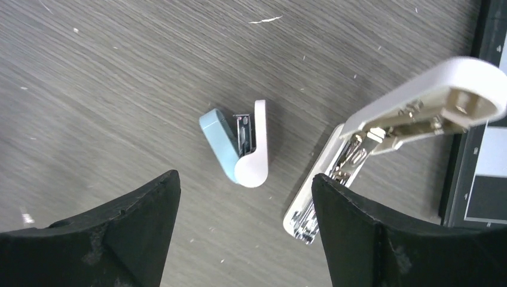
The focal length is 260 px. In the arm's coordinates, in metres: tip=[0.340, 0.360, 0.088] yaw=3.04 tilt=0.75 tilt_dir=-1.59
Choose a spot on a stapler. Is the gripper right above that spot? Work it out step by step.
Stapler: pixel (241, 152)
Where the gripper would land: (250, 163)
Gap right in the picture ≈ -0.008 m
Gap up in the picture ≈ 0.006 m
Picture right, in the arm's axes = (cos(yaw), sin(yaw)) = (cos(3.04), sin(3.04)) = (-0.995, 0.101)
Picture up, in the arm's axes = (-sin(yaw), cos(yaw)) = (-0.101, -0.995)
Move = gap right × picture right + gap up × picture up = -0.008 × (-0.995, 0.101) + 0.006 × (-0.101, -0.995) = (0.007, -0.007) m
Goal = tip + move = (0.340, 0.360) + (0.007, -0.007) = (0.347, 0.353) m
Length of the move = √(0.007² + (-0.007)²) = 0.010 m
Lined up (within 0.02 m)? 0.010 < 0.02, so yes
